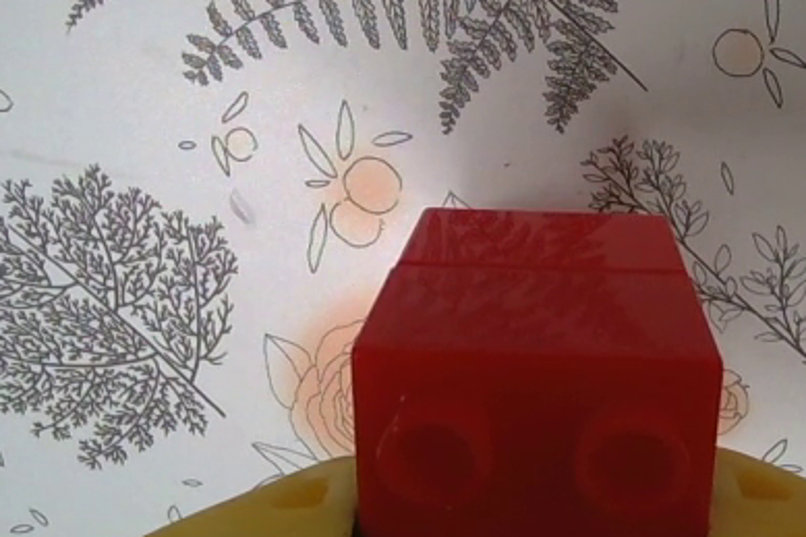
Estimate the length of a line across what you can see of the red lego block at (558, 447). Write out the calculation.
Physical span ≈ 3.4 cm
Edge pixels: (359, 447), (713, 447)
Apparent span = 713 - 359 = 354 px
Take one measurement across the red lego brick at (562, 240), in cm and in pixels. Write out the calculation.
Physical span ≈ 3.3 cm
Edge pixels: (414, 235), (677, 245)
Apparent span = √((677 - 414)² + (245 - 235)²) = 263 px
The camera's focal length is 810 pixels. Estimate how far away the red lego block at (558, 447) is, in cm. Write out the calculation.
Distance = focal length × physical span / apparent span = 810 × 3.4 / 354 = 7.8 cm
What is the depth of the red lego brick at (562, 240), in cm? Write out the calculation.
Distance = focal length × physical span / apparent span = 810 × 3.3 / 263 = 10.2 cm
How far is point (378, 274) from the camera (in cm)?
14.9
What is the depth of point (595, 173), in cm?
14.1
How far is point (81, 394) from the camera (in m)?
0.161
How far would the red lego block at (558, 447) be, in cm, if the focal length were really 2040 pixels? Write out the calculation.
Distance = focal length × physical span / apparent span = 2040 × 3.4 / 354 = 19.6 cm
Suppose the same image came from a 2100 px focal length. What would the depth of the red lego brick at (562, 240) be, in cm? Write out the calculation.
Distance = focal length × physical span / apparent span = 2100 × 3.3 / 263 = 26.3 cm
